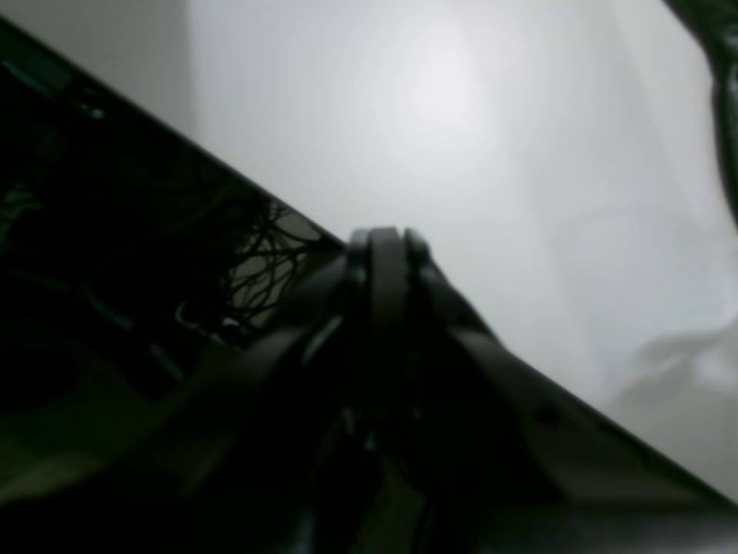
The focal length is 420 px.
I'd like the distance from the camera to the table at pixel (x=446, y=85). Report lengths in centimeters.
around 22.2 centimeters

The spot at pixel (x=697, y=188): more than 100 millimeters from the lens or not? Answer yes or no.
yes

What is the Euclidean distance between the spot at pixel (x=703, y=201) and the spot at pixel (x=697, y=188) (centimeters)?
around 0.9 centimeters

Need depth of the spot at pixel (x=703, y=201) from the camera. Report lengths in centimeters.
around 25.8 centimeters

